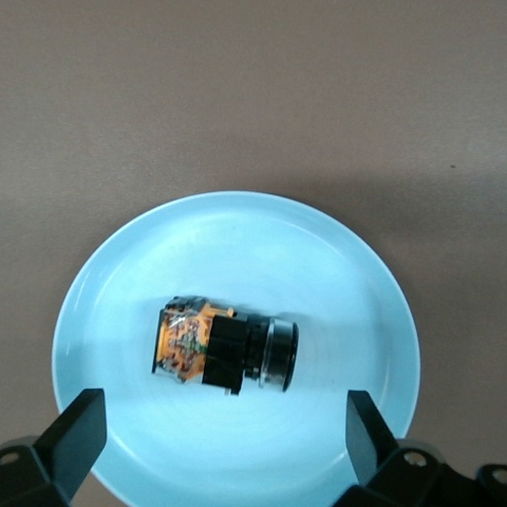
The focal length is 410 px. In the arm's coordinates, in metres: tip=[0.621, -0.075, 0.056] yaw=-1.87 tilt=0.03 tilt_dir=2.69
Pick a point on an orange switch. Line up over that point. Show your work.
Orange switch: pixel (225, 355)
Where the gripper would land: (229, 386)
Gap right in the picture ≈ -0.002 m
Gap up in the picture ≈ 0.015 m
Picture right, in the arm's axes = (cos(yaw), sin(yaw)) = (cos(-1.87), sin(-1.87)) = (-0.295, -0.956)
Picture up, in the arm's axes = (-sin(yaw), cos(yaw)) = (0.956, -0.295)
Move = gap right · picture right + gap up · picture up = -0.002 · (-0.295, -0.956) + 0.015 · (0.956, -0.295) = (0.015, -0.003) m
New position = tip + move = (0.621, -0.075) + (0.015, -0.003) = (0.636, -0.078) m
Distance to move = √(0.015² + (-0.003)²) = 0.015 m
Lined up already (within 0.02 m)? 0.015 < 0.02, so yes
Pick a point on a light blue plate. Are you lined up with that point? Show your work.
Light blue plate: pixel (227, 243)
Where the gripper would land: (229, 386)
Gap right in the picture ≈ 0.000 m
Gap up in the picture ≈ 0.065 m
Picture right, in the arm's axes = (cos(yaw), sin(yaw)) = (cos(-1.87), sin(-1.87)) = (-0.295, -0.956)
Picture up, in the arm's axes = (-sin(yaw), cos(yaw)) = (0.956, -0.295)
Move = gap right · picture right + gap up · picture up = 0.000 · (-0.295, -0.956) + 0.065 · (0.956, -0.295) = (0.062, -0.019) m
New position = tip + move = (0.621, -0.075) + (0.062, -0.019) = (0.683, -0.094) m
Distance to move = √(0.062² + (-0.019)²) = 0.065 m
Lined up (within 0.02 m)? 0.065 ≥ 0.02, so no
